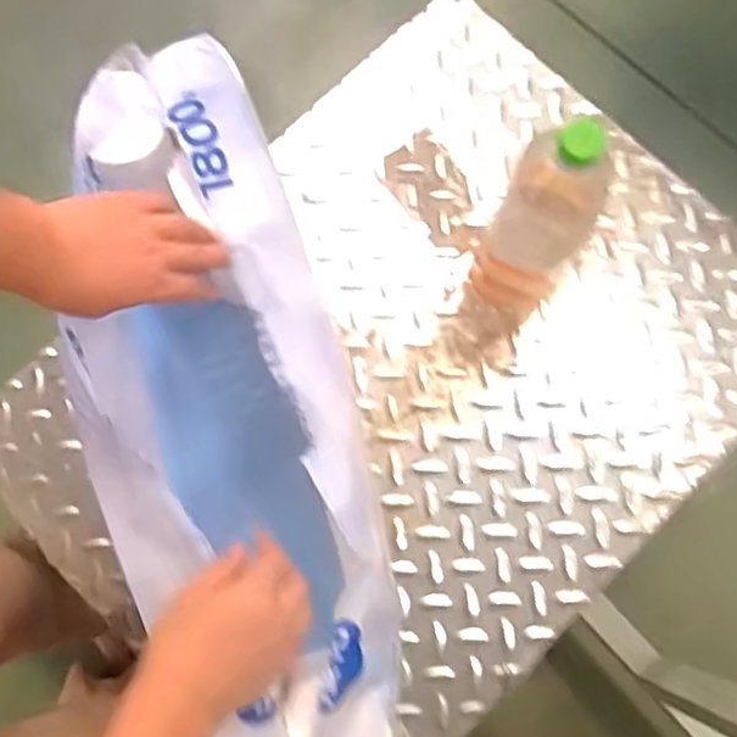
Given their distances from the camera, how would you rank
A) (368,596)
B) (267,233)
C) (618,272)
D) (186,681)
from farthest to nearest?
(618,272) → (267,233) → (368,596) → (186,681)

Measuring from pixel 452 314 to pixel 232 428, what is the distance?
0.740 feet

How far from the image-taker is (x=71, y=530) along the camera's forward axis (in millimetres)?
661

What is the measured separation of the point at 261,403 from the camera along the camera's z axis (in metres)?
0.696

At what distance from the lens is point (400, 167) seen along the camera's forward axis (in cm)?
76.5

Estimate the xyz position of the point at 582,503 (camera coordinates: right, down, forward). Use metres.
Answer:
(0.188, 0.119, 0.698)

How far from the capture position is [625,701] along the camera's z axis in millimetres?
1041

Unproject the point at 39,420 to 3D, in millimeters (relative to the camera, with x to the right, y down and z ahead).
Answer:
(-294, 47, 691)

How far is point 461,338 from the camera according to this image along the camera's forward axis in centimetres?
72.7

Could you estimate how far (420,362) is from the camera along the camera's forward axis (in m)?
0.716

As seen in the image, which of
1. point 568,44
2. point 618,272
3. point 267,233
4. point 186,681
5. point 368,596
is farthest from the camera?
point 568,44

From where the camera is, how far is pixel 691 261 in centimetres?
75.2

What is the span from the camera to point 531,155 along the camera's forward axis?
634 mm

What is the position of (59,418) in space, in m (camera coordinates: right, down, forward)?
(-0.277, 0.045, 0.694)

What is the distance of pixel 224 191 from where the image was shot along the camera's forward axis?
0.585 meters

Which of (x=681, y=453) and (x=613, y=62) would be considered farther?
(x=613, y=62)

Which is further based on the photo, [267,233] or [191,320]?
[191,320]

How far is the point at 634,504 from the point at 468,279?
0.819 feet

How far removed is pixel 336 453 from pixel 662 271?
0.398 meters

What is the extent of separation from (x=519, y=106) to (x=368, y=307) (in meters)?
0.256

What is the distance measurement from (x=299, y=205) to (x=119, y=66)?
20.0 centimetres

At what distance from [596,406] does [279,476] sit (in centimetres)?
29.2

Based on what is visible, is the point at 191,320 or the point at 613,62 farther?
the point at 613,62
